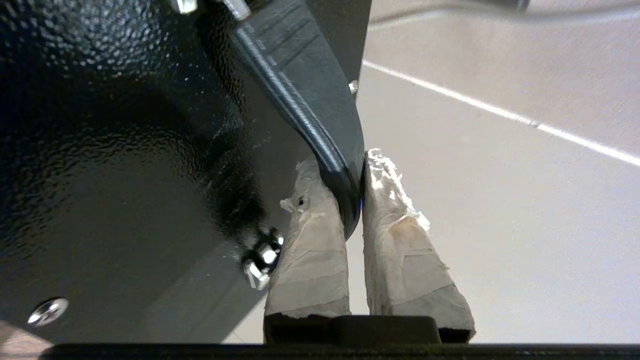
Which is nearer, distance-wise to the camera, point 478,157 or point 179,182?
point 179,182

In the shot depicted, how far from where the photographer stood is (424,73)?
17.79 inches

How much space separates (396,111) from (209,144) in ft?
1.484

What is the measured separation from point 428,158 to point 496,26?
232mm

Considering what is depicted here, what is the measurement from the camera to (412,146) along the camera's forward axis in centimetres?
50.9

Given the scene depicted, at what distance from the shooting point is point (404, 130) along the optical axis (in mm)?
515

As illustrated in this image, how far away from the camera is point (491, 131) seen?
0.457 m

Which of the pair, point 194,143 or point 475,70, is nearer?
point 194,143

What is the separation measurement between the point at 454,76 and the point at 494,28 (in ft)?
0.413

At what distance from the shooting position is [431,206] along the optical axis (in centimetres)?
49.2

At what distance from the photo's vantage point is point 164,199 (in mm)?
108

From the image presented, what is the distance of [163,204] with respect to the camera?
0.108 metres

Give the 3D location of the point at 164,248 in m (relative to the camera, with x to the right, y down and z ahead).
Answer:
(-0.057, 0.024, 0.118)

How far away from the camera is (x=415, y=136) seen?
0.505 meters

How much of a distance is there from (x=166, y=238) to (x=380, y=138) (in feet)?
1.513

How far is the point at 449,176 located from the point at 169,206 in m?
0.454

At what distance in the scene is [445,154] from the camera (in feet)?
1.601

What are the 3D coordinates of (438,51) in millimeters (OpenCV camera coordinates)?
(142, -156, 379)

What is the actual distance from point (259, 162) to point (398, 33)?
0.326 m

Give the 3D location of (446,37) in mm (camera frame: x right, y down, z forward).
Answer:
(139, -157, 345)

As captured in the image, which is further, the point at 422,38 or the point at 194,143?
the point at 422,38
